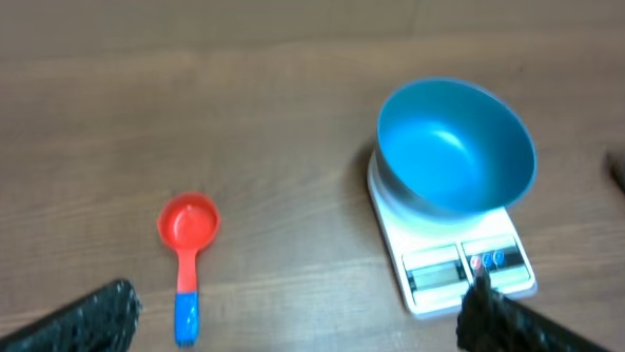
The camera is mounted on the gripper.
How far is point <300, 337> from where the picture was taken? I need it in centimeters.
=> 34.9 cm
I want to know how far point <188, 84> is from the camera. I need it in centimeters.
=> 50.9 cm
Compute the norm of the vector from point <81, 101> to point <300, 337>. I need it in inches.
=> 17.2 in
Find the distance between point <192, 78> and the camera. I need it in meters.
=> 0.515 m
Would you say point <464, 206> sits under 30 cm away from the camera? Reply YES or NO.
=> NO
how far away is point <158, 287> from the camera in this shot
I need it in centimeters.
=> 36.1 cm
